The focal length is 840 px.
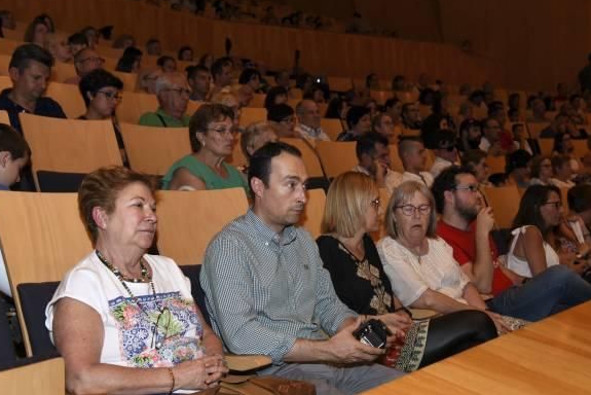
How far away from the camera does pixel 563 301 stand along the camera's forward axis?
290cm

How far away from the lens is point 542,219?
11.3ft

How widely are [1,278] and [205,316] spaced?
20.1 inches

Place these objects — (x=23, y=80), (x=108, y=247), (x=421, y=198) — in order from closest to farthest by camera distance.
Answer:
(x=108, y=247) < (x=421, y=198) < (x=23, y=80)

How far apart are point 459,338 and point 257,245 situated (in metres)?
0.60

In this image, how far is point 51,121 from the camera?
10.1 feet

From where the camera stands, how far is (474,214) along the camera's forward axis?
10.4ft

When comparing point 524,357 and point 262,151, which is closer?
point 524,357

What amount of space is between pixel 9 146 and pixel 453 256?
1.56m

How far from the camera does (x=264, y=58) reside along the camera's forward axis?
9279 mm

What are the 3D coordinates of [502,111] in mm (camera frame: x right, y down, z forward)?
(1742, -724, 6992)

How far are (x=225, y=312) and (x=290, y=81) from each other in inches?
205

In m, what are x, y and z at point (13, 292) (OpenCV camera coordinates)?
(-0.62, 0.21, 1.87)

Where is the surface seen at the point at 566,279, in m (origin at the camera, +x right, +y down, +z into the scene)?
(0.94, 0.28, 2.84)

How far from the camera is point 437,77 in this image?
35.2 ft

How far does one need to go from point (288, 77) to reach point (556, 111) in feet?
9.97

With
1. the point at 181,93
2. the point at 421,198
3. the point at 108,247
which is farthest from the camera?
the point at 181,93

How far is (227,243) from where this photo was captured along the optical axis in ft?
6.80

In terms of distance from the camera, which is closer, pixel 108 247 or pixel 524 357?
pixel 524 357

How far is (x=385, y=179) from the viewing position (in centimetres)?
398

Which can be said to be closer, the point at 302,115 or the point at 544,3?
the point at 302,115

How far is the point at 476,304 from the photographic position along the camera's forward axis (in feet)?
9.19

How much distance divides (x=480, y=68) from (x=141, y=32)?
5.03 metres
